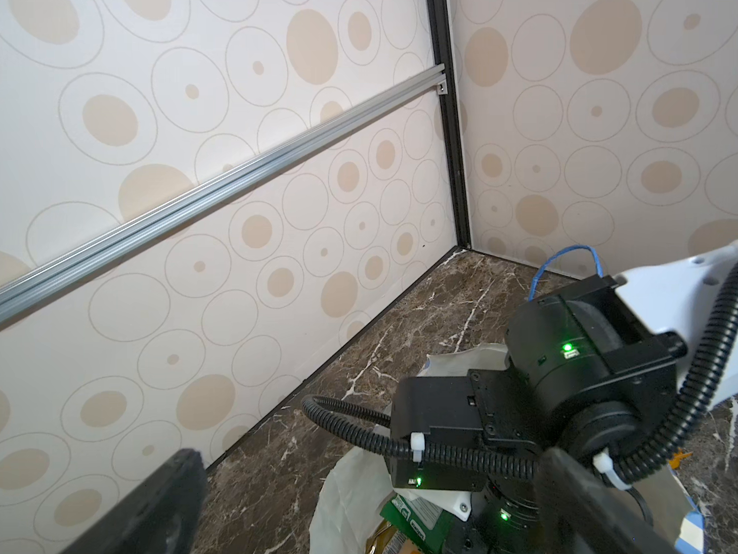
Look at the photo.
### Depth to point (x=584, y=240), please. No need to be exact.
77 cm

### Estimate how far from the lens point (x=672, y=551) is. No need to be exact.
6 cm

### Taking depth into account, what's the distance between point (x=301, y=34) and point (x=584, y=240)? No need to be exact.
71 cm

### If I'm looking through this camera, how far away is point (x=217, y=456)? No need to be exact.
68 cm

